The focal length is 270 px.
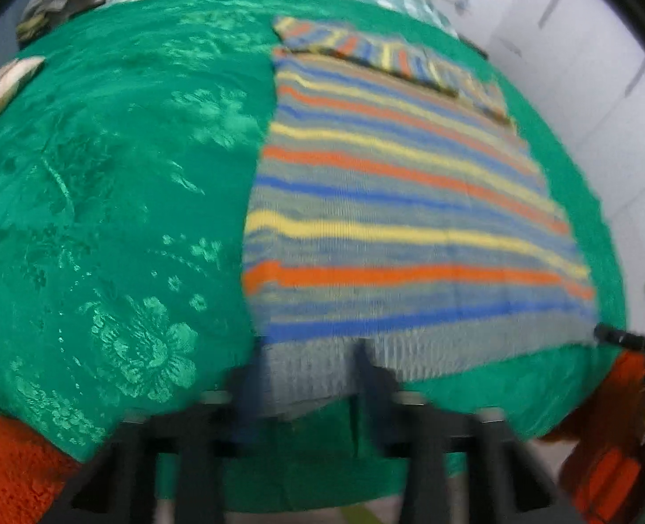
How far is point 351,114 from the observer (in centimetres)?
21.6

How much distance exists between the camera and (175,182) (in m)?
0.136

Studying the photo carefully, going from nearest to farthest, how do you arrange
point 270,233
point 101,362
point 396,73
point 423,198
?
point 101,362 → point 270,233 → point 423,198 → point 396,73

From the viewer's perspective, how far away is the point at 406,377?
138 mm

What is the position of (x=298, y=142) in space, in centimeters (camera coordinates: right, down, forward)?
(-1.6, -8.5, 18.0)

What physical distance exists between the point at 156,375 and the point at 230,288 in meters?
0.057

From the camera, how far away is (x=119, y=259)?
0.111 meters

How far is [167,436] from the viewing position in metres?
0.058

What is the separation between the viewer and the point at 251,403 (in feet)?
0.267

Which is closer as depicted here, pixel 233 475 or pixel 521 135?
pixel 233 475

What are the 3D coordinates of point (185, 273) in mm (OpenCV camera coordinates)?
(-66, 5, 121)

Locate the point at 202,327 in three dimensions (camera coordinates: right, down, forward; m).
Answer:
(-0.056, 0.030, 0.116)

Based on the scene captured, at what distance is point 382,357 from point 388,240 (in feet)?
0.239

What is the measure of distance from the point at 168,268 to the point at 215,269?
0.080 ft

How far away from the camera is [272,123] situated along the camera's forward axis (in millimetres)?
180

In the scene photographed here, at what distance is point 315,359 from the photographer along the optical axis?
128mm

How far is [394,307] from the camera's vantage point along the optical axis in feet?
0.500

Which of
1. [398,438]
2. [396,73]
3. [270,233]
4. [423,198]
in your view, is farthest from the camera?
[396,73]

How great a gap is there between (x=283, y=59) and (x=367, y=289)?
0.235 m

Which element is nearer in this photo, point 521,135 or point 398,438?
point 398,438

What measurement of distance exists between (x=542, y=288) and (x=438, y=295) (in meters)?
0.158

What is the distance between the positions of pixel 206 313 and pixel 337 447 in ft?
0.305

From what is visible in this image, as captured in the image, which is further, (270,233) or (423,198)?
(423,198)
